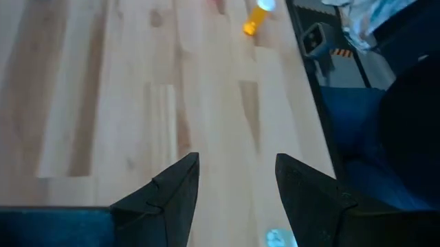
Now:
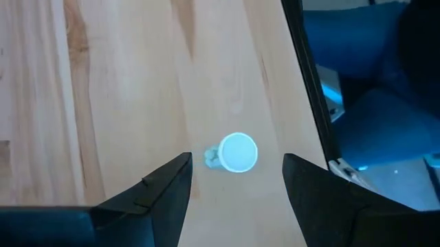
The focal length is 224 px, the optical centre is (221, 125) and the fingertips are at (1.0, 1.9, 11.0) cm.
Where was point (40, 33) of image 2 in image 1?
[160, 132]
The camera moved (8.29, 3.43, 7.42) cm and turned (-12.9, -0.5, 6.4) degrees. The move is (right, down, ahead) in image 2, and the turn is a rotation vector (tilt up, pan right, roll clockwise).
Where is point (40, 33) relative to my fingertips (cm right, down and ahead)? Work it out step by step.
Same point in image 1: (160, 132)
Lens distortion: small
Corrected for the turn = (160, 132) rotated by (12.9, 0.5, -6.4) degrees = (160, 88)
Shift in x = 160 − 40 = 120 px
Pixels from centre = 160 − 221 = -61 px
Depth = (focal length × move right − pixels from centre × move ahead) ÷ shift = (224 × 8.29 − (-61) × 7.42) ÷ 120 = (1856.96 − (-452.62)) ÷ 120 = 2309.58 ÷ 120 = 19.2 cm
Right of the camera ≈ -15.7 cm
Down from the camera ≈ -8.1 cm
Offset = (right, down, depth) − fingertips = (-15.7, -8.1, 19.2) − (1.0, 1.9, 11.0) = (-16.7, -10.0, 8.2) cm
Between the fingers? no
